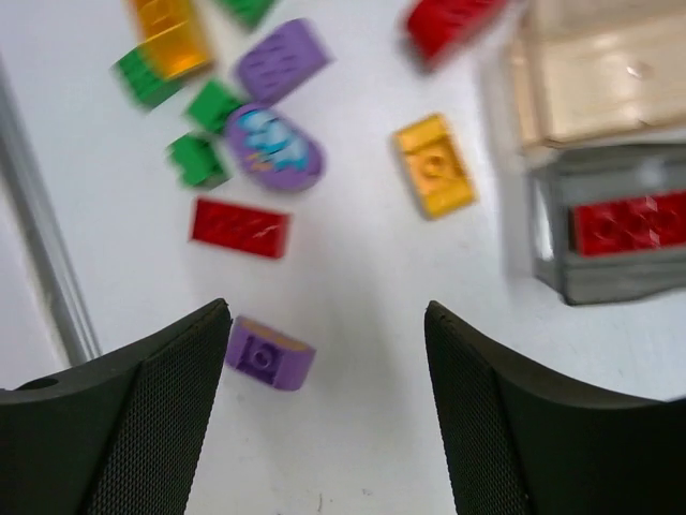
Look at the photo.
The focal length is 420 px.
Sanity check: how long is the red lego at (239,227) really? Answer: close to 6.5 centimeters
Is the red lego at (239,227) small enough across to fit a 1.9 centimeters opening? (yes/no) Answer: No.
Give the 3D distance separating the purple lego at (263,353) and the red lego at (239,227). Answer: approx 8.9 centimeters
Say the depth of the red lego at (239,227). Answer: Looks like 28.6 centimeters.
